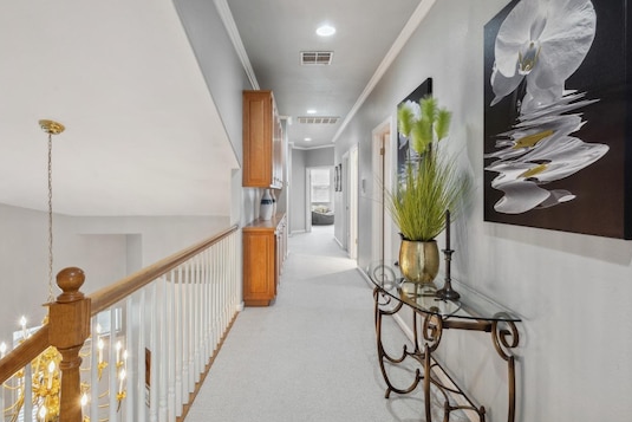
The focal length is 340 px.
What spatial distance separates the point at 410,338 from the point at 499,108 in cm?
206

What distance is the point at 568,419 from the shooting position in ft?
4.34

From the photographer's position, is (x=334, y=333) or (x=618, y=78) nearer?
(x=618, y=78)

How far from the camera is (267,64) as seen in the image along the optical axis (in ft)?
12.4

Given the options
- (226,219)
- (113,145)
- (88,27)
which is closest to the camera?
(88,27)

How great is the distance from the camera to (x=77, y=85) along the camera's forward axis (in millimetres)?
2107

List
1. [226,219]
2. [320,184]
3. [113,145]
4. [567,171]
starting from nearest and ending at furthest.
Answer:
1. [567,171]
2. [113,145]
3. [226,219]
4. [320,184]

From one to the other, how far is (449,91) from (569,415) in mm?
1759

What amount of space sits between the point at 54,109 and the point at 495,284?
3.00 m

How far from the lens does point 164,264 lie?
1.63 m

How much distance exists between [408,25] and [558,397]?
2757mm

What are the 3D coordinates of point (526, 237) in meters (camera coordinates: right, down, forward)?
(0.90, 0.11, 1.52)

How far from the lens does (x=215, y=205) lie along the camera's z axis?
429cm

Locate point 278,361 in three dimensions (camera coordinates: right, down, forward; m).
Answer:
(-0.28, 1.09, 2.52)

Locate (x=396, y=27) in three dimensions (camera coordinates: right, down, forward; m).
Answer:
(0.70, -1.62, 2.98)

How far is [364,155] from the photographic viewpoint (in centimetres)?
513

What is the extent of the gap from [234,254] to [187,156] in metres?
1.05

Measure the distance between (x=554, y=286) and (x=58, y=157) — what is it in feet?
12.2

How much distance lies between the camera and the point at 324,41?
126 inches

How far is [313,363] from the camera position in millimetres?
2491

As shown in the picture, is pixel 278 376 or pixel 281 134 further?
pixel 281 134

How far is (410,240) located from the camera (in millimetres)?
1822

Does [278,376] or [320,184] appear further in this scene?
[320,184]
